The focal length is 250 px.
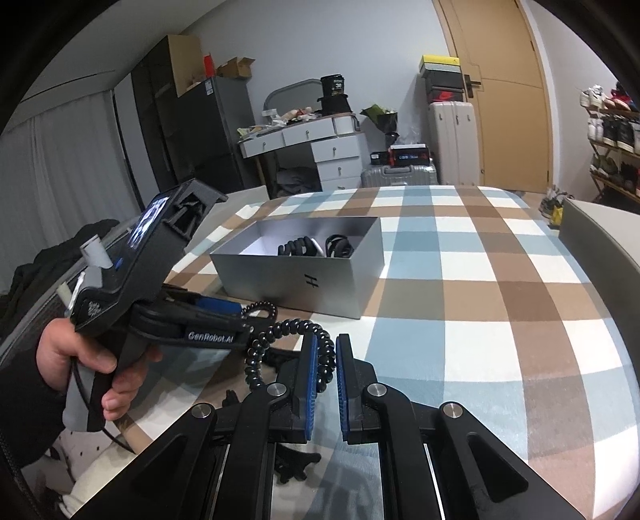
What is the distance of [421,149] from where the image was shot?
3.983 feet

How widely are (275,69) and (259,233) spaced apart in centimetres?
229.9

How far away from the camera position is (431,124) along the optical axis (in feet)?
4.55

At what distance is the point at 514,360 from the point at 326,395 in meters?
0.15

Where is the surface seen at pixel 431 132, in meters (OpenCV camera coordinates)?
(0.769, -1.064, 1.474)

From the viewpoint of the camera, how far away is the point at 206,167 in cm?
193.3

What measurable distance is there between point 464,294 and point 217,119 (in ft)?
7.18

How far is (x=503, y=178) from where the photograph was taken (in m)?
1.65

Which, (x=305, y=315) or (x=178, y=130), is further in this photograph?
(x=178, y=130)

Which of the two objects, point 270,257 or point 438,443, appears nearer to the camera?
point 438,443

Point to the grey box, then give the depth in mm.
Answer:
(304, 280), 226 mm

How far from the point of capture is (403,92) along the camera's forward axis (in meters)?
1.52

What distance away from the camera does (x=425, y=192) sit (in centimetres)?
51.4

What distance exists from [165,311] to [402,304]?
0.20 meters

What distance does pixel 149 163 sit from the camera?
212.8 centimetres

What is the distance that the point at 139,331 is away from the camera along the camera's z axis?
4.21 inches

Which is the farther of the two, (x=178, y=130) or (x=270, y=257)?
(x=178, y=130)

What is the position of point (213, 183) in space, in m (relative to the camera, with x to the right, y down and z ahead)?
(-1.060, -0.875, 2.017)
